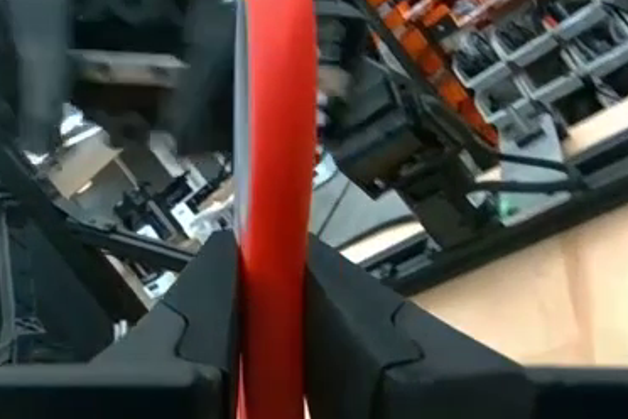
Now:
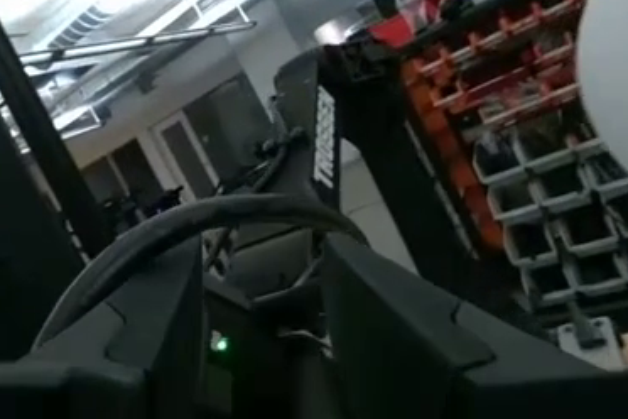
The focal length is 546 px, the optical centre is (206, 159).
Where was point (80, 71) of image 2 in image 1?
hidden
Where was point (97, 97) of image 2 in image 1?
hidden
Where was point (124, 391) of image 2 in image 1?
on the gripper
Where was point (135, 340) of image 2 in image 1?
on the gripper
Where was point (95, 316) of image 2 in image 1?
on the gripper
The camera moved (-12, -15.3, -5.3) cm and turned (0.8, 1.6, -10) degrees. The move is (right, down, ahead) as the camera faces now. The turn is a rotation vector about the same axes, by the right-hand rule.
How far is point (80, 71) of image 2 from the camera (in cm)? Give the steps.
In image 1: hidden, so can't triangulate
Depth by eye ≈ 533.2 cm
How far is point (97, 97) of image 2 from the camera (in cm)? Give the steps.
In image 1: hidden, so can't triangulate
Depth by eye ≈ 547.2 cm
